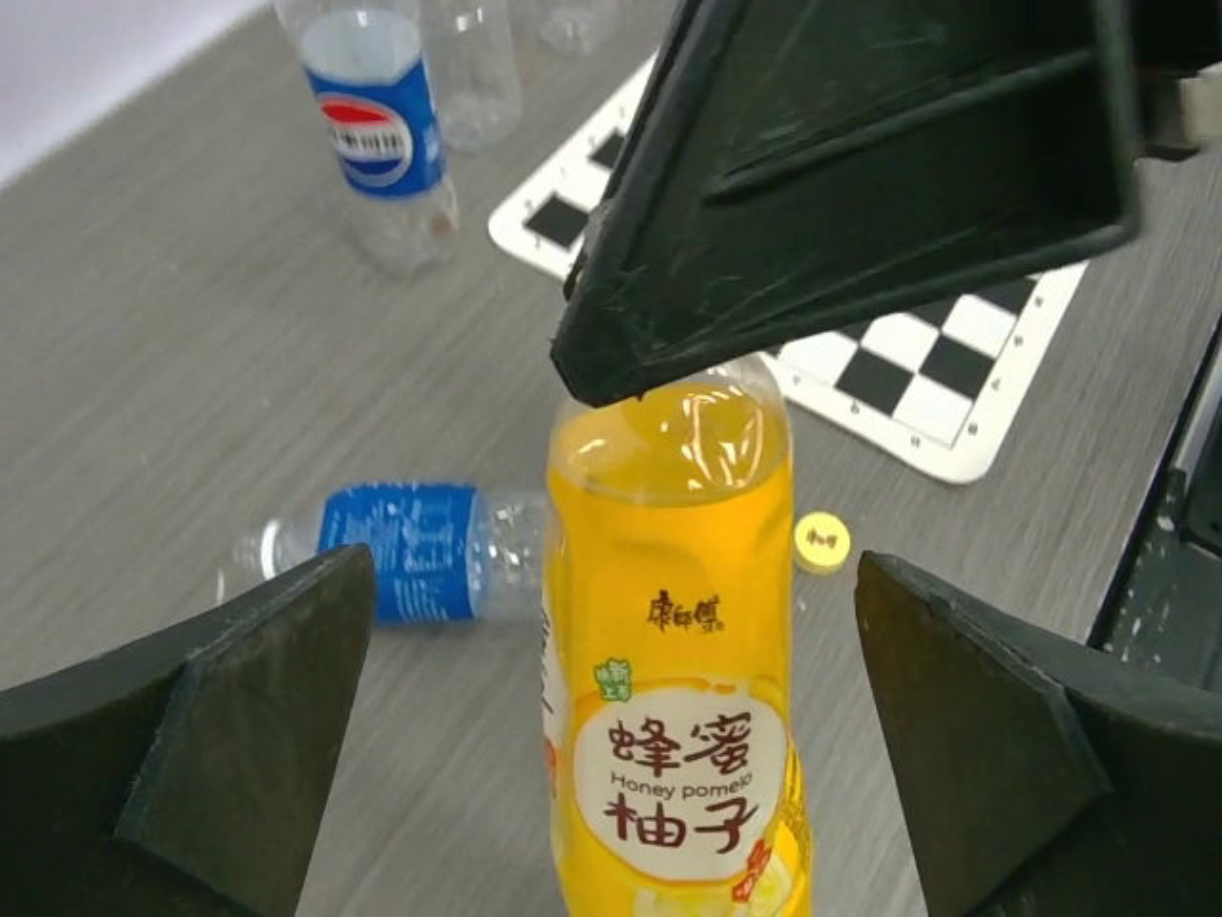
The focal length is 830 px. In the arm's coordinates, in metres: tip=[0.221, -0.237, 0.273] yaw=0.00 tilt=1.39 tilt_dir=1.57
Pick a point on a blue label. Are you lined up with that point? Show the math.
Blue label: at (403, 520)
Where the gripper would land, going straight down: (608, 562)
Gap right in the picture ≈ -0.094 m
Gap up in the picture ≈ 0.102 m
Picture right, in the arm's axes = (cos(yaw), sin(yaw)) = (cos(0.00), sin(0.00)) = (1.000, 0.000)
Picture up, in the arm's axes = (-sin(yaw), cos(yaw)) = (0.000, 1.000)
Move = gap right × picture right + gap up × picture up = -0.094 × (1.000, 0.000) + 0.102 × (0.000, 1.000) = (-0.094, 0.102) m
Target = tip + move = (0.221, -0.237) + (-0.094, 0.102) = (0.127, -0.135) m
Length of the move = √((-0.094)² + 0.102²) = 0.139 m
Lined up (within 0.02 m)? 0.139 ≥ 0.02, so no
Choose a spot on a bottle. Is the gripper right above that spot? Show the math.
Bottle: at (674, 763)
Where the gripper would land, going straight down: (608, 562)
Gap right in the picture ≈ 0.013 m
Gap up in the picture ≈ -0.031 m
Picture right, in the arm's axes = (cos(yaw), sin(yaw)) = (cos(0.00), sin(0.00)) = (1.000, 0.000)
Picture up, in the arm's axes = (-sin(yaw), cos(yaw)) = (0.000, 1.000)
Move = gap right × picture right + gap up × picture up = 0.013 × (1.000, 0.000) + (-0.031) × (0.000, 1.000) = (0.013, -0.031) m
Target = tip + move = (0.221, -0.237) + (0.013, -0.031) = (0.234, -0.268) m
Length of the move = √(0.013² + (-0.031)²) = 0.034 m
Lined up (within 0.02 m)? 0.034 ≥ 0.02, so no
